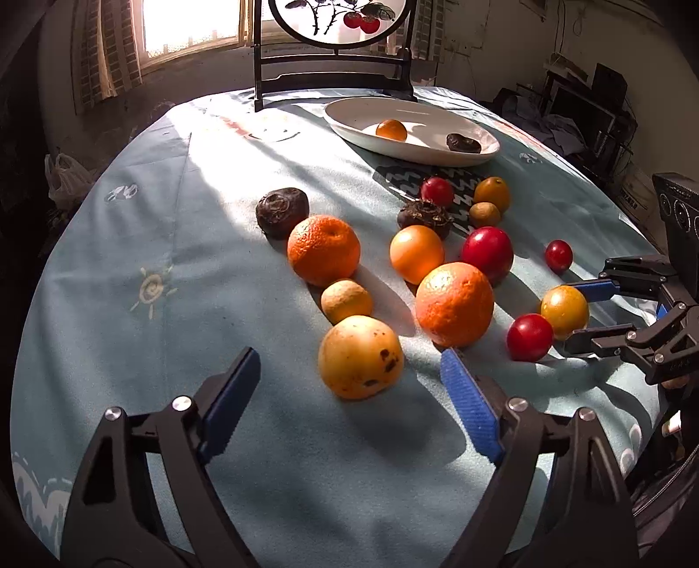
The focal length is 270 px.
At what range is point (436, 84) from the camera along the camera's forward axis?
1057 mm

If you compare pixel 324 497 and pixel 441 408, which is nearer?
pixel 324 497

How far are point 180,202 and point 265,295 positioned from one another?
14.9 centimetres

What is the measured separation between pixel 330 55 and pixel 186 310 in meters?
0.58

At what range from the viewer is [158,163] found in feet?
0.85

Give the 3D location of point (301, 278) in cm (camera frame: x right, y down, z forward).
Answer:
(-3.0, 0.1, 17.0)

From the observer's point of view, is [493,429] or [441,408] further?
[441,408]

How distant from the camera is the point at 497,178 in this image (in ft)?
0.70

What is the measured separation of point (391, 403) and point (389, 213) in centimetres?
15.8

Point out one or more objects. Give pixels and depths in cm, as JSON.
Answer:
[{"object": "mandarin", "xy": [324, 250], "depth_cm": 14.8}, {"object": "spotted yellow fruit", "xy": [361, 357], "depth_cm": 10.6}, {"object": "black-framed painted screen", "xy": [332, 57], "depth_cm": 43.8}, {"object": "white plate", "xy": [420, 149], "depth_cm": 24.8}, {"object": "dark wrinkled fruit", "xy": [463, 143], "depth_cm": 29.6}]

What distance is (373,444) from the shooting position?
0.11 m

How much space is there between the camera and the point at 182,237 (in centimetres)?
18.7

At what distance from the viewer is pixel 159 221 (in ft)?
0.65

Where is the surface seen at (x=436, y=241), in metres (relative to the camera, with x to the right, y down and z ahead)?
(0.054, -0.022, 0.161)

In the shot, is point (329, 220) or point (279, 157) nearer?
point (329, 220)

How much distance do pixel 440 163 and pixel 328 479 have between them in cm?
29.7

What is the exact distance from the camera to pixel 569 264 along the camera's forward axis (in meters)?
0.18

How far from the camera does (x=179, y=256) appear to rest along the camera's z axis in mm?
174
